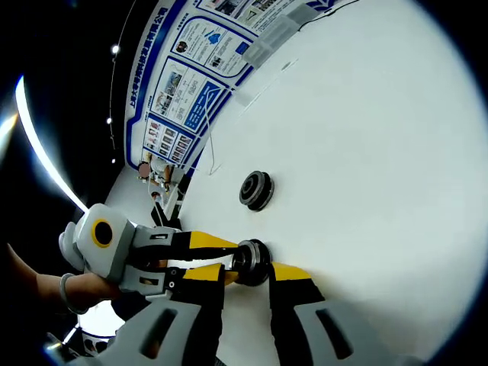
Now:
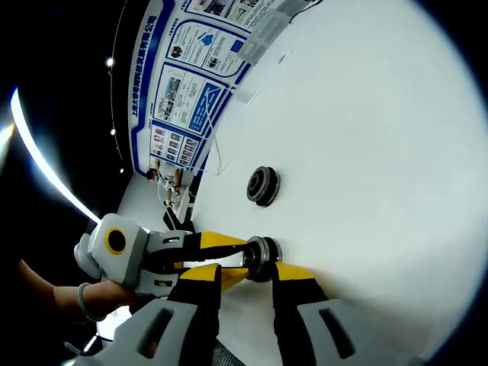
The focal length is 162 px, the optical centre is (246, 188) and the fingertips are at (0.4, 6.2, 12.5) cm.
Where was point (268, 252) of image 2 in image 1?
[259, 257]
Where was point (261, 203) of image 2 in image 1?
[253, 208]
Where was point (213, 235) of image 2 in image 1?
[204, 236]
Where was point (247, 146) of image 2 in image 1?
[242, 149]
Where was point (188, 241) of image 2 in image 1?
[177, 239]
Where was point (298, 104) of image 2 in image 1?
[299, 111]
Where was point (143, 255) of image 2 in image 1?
[129, 249]
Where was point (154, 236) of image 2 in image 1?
[141, 231]
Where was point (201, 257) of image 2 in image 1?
[189, 257]
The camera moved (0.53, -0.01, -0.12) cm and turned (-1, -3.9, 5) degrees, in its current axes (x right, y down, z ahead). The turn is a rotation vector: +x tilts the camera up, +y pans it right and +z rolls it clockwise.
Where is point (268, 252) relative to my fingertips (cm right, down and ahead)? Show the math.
In image 1: (259, 257)
Lens distortion: small
With the camera's turn undone = (259, 257) rotated by (1, 3.9, -5) degrees = (276, 252)
Disparity in x = 276 - 268 = 8 px, too small to triangulate
Depth: about 12.3 cm
Right of the camera: about 1.8 cm
Down from the camera: about 5.2 cm
Offset = (right, down, depth) - fingertips = (1.8, 5.2, 12.3) - (0.4, 6.2, 12.5) = (1.4, -1.0, -0.2) cm
Would the fingertips close on that exact spot? yes
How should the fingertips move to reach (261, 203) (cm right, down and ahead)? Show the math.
In image 1: (253, 208)
Lens distortion: small
With the camera's turn undone = (253, 208) rotated by (1, 3.9, -5) degrees = (266, 204)
Disparity in x = 266 - 261 = 5 px, too small to triangulate
Depth: about 17.9 cm
Right of the camera = (x - centre x) * depth / focal length = (261 - 246) * 17.9 / 162 = 1.7 cm
Down from the camera = (y - centre y) * depth / focal length = (203 - 188) * 17.9 / 162 = 1.7 cm
Offset = (right, down, depth) - fingertips = (1.7, 1.7, 17.9) - (0.4, 6.2, 12.5) = (1.3, -4.5, 5.4) cm
Would the fingertips close on that exact spot? no
